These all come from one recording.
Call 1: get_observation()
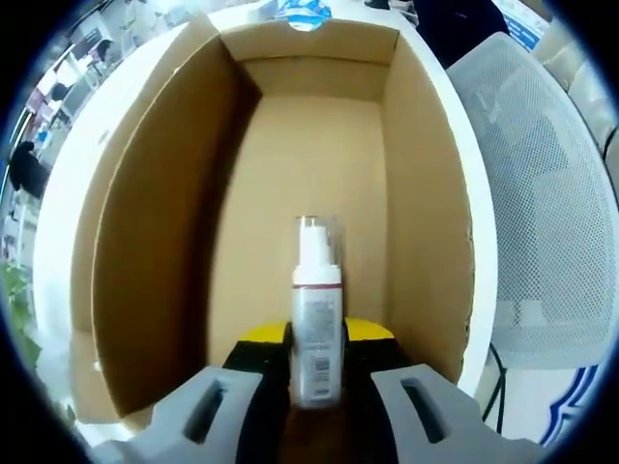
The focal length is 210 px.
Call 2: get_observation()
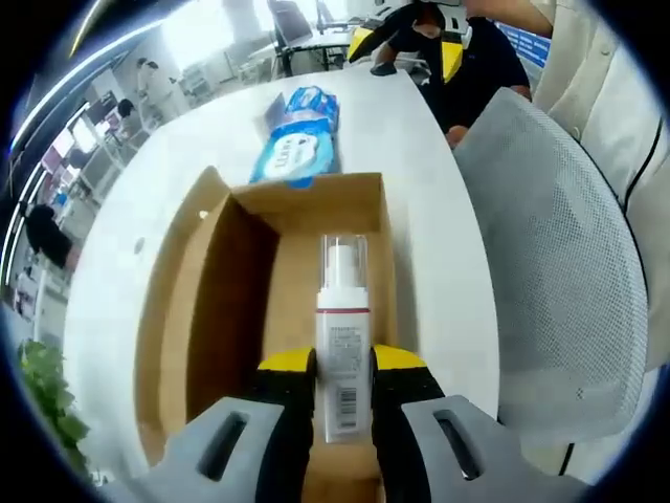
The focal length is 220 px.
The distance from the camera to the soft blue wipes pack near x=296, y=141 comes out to 312 mm.
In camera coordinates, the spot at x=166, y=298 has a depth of 232 mm.
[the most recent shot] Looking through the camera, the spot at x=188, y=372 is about 122 mm away.
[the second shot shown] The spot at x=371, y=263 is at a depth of 242 mm.
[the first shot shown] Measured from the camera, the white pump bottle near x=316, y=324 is 98 mm away.
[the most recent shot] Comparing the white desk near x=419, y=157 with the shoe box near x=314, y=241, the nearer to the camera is the shoe box.
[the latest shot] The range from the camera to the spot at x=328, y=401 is 91 mm.
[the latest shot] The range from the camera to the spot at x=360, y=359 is 97 mm.
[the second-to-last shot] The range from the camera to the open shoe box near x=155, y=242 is 94 mm.
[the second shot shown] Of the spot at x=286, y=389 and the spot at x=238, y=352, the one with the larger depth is the spot at x=238, y=352.
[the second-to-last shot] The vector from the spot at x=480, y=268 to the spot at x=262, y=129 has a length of 237 mm.
